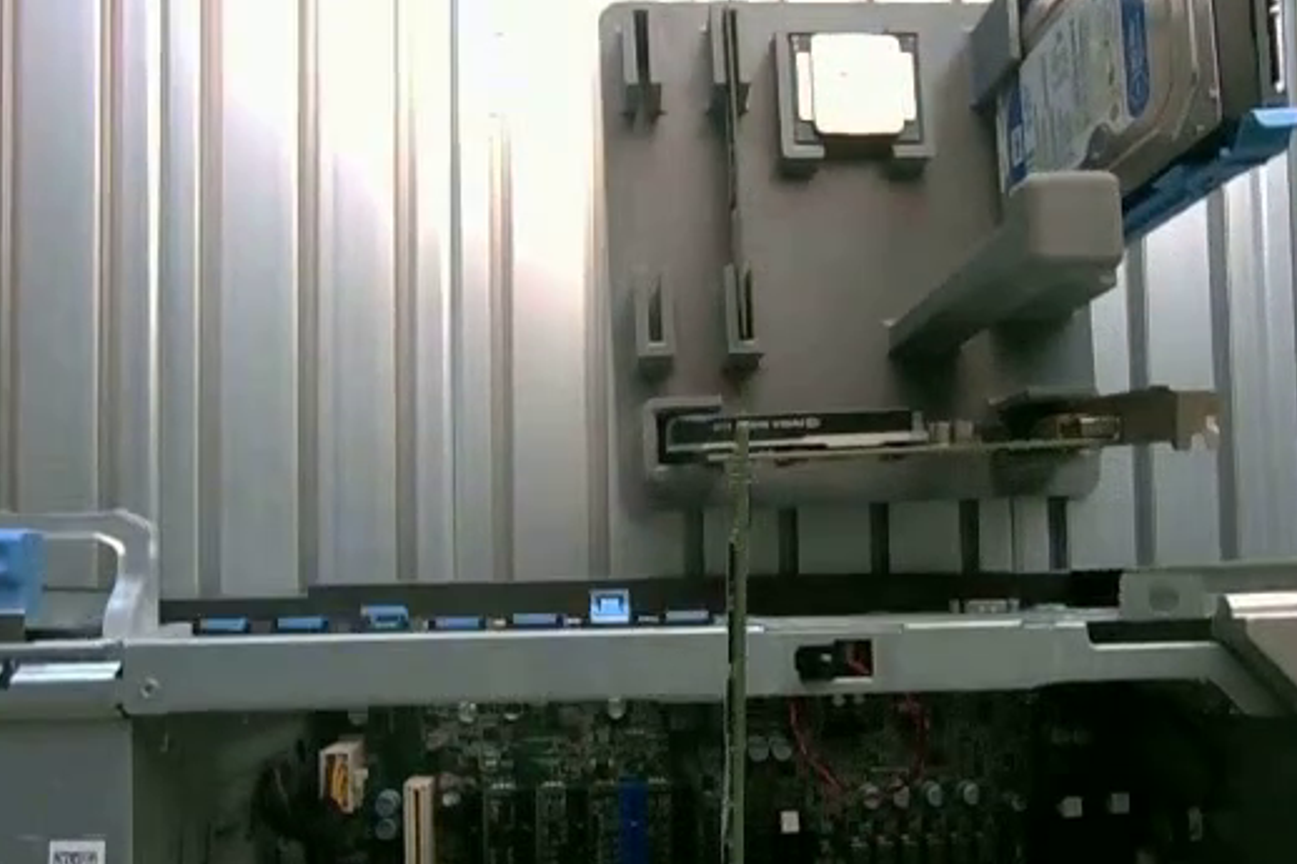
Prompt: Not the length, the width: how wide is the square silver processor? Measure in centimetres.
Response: 5 centimetres

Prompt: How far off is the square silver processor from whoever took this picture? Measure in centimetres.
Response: 41 centimetres

